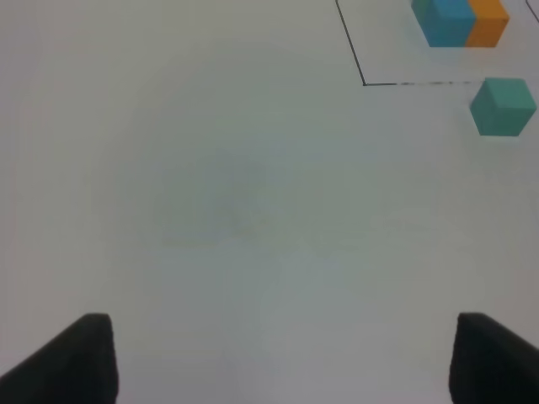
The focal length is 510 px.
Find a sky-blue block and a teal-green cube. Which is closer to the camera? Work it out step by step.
Sky-blue block: pixel (446, 20), depth ≈ 54.3 cm
Teal-green cube: pixel (502, 107), depth ≈ 45.7 cm
Depths: 45.7 < 54.3
Answer: teal-green cube
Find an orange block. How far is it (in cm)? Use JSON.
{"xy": [493, 17], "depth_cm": 54.6}
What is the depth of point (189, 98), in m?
0.487
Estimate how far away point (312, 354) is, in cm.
34.8
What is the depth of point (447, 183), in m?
0.444
